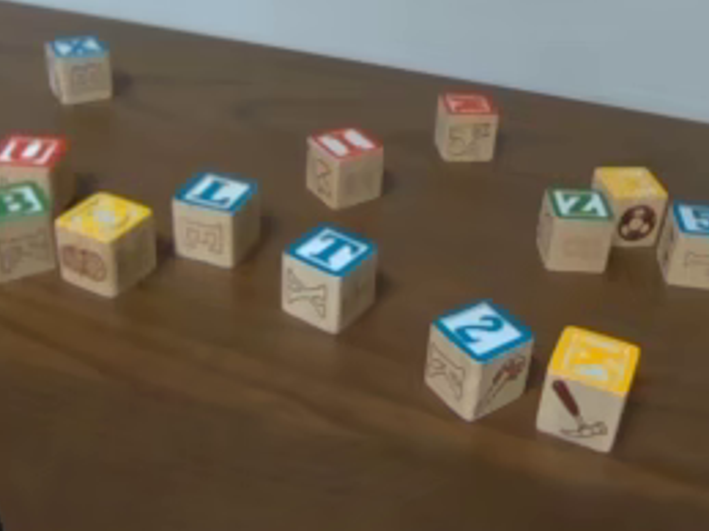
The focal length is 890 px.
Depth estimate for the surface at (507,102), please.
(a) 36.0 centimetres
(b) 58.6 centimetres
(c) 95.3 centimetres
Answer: b
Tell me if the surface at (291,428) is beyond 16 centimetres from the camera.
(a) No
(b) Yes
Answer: b
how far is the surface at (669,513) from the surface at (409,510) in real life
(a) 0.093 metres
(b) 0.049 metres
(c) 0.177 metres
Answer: a
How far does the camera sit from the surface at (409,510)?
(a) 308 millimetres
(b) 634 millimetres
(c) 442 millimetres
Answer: a
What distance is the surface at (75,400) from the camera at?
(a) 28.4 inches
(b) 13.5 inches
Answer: b
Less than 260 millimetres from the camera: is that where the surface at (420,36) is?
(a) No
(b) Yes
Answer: a
